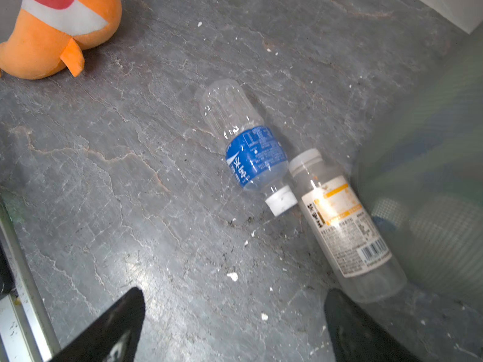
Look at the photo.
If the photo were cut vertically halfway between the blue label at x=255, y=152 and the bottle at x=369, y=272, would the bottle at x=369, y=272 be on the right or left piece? Right
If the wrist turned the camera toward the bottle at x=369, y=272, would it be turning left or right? Right
